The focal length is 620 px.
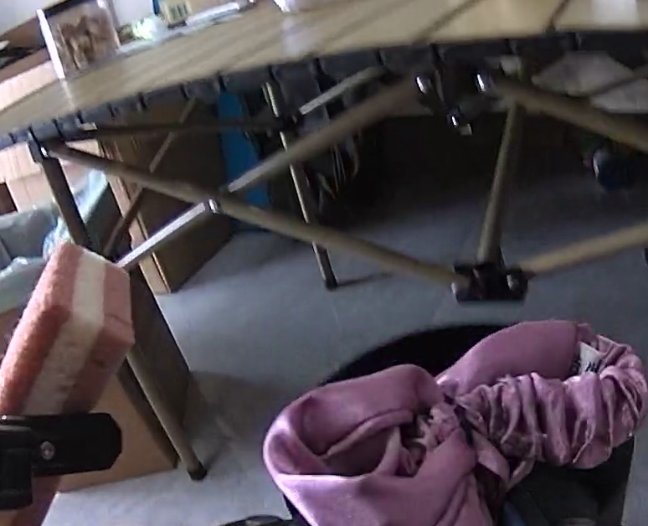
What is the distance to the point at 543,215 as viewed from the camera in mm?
1099

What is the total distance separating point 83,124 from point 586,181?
1050 millimetres

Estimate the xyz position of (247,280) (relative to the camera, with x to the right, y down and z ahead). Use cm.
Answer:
(-14.6, 3.1, 118.3)

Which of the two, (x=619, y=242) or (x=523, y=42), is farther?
(x=619, y=242)

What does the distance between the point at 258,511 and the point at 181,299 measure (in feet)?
1.909

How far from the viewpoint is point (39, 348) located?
17.7 centimetres

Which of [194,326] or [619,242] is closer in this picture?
[619,242]

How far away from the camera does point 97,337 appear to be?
7.17 inches

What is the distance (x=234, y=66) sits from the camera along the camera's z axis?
337mm

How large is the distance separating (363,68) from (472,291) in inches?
7.64

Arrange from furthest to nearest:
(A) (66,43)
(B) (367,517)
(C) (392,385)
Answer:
1. (A) (66,43)
2. (C) (392,385)
3. (B) (367,517)

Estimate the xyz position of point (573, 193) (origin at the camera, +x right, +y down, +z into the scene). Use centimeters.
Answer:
(48.1, -14.6, 115.1)

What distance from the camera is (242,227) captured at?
1.357 m

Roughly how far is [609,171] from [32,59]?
1576mm

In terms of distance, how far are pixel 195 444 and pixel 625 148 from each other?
100.0 cm

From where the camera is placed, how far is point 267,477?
2.420ft

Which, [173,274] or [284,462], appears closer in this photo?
[284,462]

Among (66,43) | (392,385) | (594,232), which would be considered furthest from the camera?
(594,232)

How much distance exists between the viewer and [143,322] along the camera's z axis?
2.724ft

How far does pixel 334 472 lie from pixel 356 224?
114.3cm

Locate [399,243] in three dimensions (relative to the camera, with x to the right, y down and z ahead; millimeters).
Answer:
(138, -36, 1141)

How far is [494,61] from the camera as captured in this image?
0.833 ft

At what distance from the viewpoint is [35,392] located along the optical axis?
7.01 inches
